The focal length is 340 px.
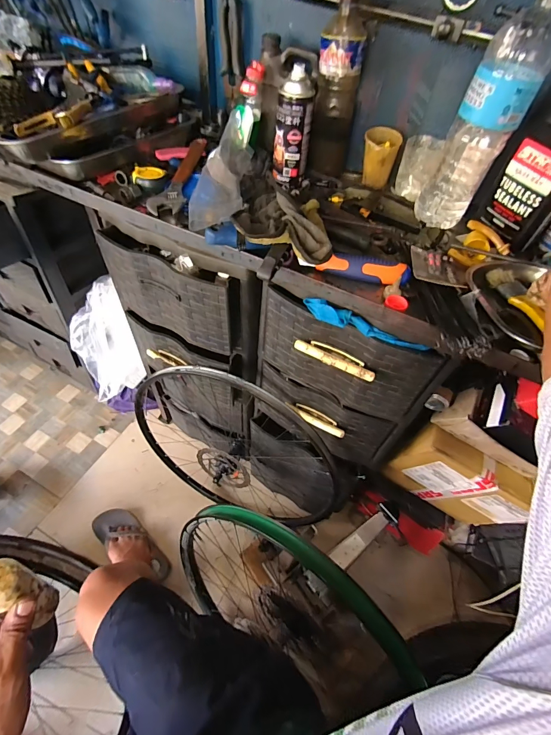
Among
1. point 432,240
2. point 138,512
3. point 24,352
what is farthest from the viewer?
point 24,352

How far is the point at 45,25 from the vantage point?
844 mm

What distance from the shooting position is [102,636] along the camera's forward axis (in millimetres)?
516

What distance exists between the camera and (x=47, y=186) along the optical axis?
24.64 inches

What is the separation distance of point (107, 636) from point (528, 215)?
930mm

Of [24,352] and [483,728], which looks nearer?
[483,728]

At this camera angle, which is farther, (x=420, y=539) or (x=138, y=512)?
(x=138, y=512)

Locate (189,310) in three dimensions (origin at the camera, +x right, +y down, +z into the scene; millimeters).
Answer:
(-165, -110, 661)

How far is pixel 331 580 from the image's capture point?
542 millimetres

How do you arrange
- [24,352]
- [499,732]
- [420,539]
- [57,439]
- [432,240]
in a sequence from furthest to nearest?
1. [24,352]
2. [57,439]
3. [420,539]
4. [432,240]
5. [499,732]

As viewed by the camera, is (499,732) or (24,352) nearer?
(499,732)

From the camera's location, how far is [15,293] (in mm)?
1122

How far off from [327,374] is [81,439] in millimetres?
1025

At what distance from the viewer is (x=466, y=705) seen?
191mm

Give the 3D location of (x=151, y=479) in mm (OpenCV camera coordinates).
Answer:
(-419, 377, 1154)

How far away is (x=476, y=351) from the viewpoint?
16.31 inches

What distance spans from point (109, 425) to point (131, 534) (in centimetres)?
43.0

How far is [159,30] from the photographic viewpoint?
2.497 ft

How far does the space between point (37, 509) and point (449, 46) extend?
4.986 ft

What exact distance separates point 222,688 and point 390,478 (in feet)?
1.992

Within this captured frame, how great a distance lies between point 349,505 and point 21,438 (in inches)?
45.80

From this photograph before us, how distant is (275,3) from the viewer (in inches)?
24.83

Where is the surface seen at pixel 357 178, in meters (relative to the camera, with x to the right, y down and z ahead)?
(0.175, -0.404, 0.731)
